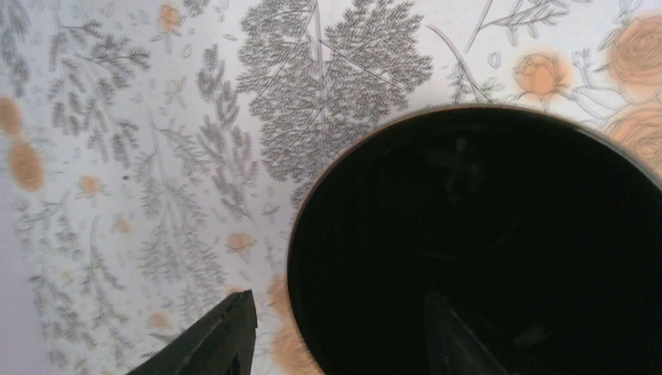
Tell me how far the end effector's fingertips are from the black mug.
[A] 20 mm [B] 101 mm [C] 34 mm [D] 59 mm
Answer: B
